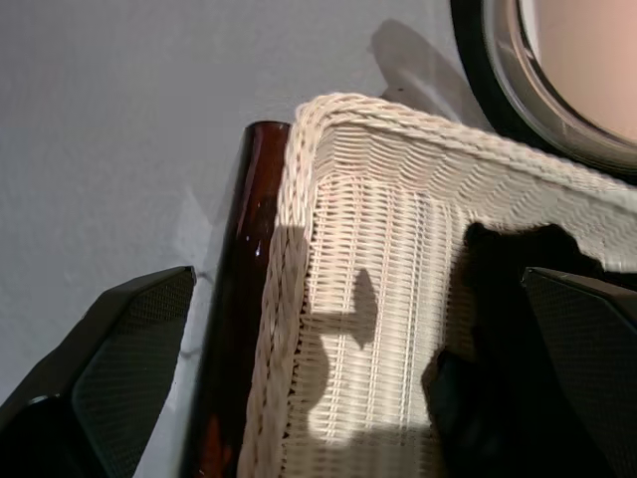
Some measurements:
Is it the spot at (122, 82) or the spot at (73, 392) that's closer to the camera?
spot at (73, 392)
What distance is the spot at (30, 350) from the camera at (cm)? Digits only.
50.1
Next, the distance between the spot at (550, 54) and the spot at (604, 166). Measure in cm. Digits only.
8.7
